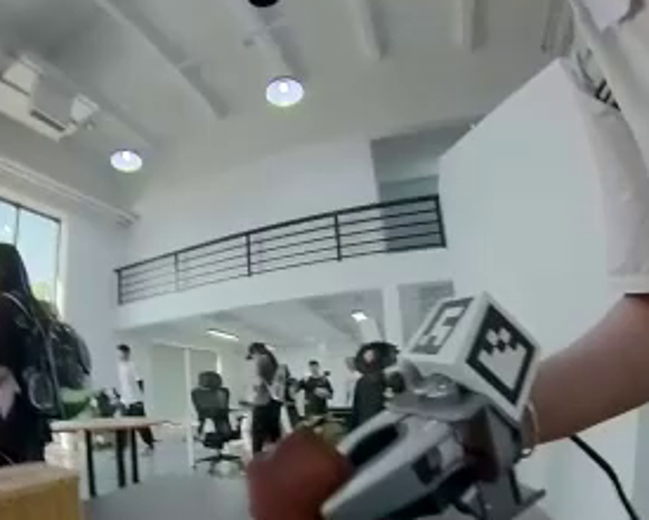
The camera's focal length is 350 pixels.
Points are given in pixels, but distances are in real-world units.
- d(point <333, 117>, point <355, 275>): 2.56m
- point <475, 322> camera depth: 0.23m
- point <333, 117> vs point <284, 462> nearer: point <284, 462>
